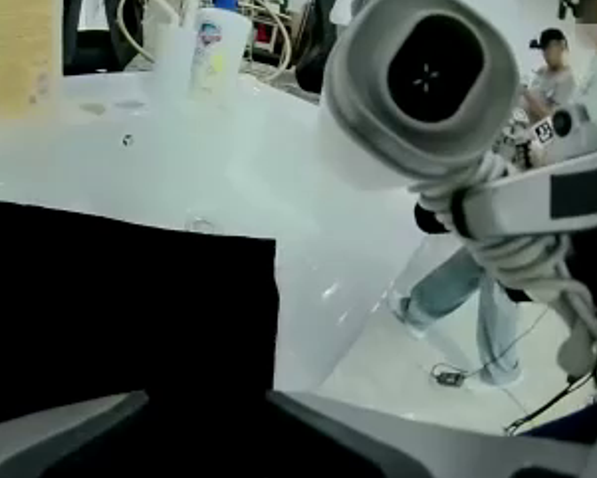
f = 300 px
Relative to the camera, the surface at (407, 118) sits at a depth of 100 mm.
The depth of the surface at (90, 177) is 320 mm.
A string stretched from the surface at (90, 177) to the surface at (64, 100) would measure 115 mm.
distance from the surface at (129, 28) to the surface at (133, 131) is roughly 743 mm
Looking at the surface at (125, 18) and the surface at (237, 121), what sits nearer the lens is the surface at (237, 121).
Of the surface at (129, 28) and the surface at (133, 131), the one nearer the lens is the surface at (133, 131).
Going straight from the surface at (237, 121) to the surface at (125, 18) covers 688 mm.
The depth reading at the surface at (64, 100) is 292 mm.
